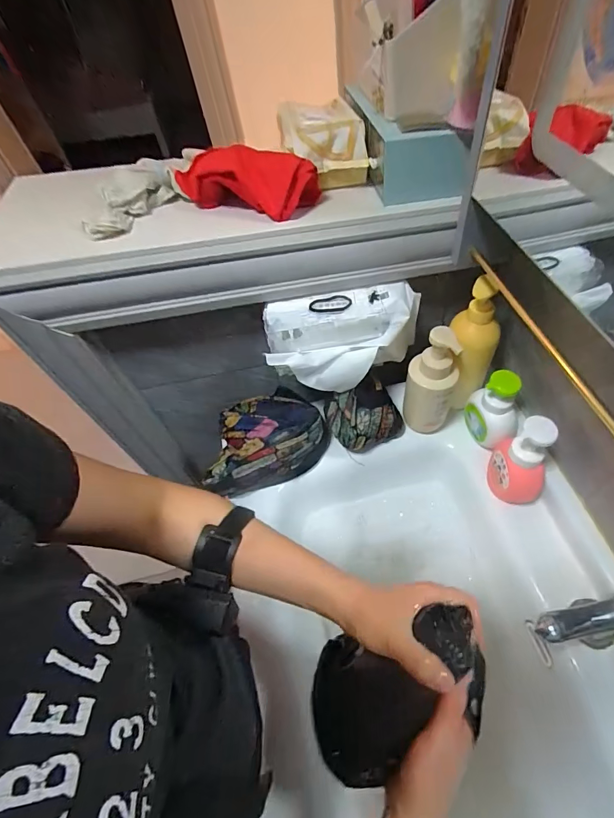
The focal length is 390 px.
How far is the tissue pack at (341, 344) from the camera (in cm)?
58.0
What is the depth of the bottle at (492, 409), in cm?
61.2
